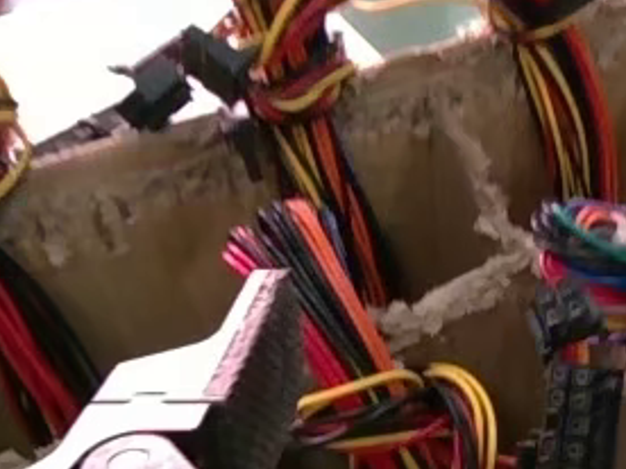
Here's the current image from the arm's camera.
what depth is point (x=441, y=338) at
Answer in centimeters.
The camera is 24.8 centimeters from point (x=441, y=338).
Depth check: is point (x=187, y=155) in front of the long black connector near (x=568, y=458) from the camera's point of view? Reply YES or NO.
NO
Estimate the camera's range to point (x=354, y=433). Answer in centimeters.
Somewhere near 22.6 centimeters.
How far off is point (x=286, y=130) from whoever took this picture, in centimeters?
Close to 27.5 centimeters.
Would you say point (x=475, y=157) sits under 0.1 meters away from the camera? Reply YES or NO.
NO
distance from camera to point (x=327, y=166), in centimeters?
I'd estimate 28.3 centimeters.
